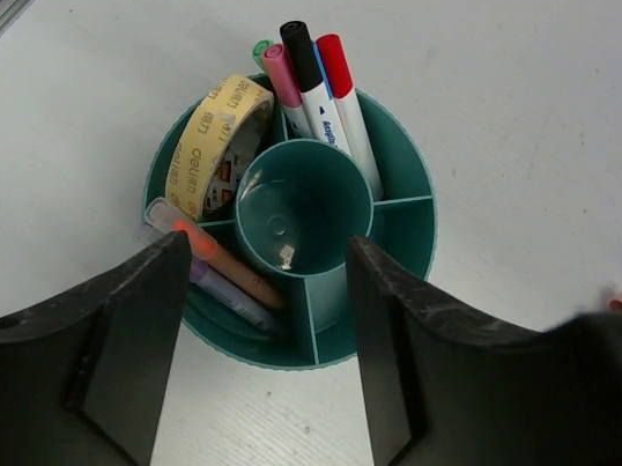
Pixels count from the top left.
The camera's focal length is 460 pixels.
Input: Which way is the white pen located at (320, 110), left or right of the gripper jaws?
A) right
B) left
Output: A) right
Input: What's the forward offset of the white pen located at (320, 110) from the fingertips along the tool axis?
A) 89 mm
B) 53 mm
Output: A) 89 mm
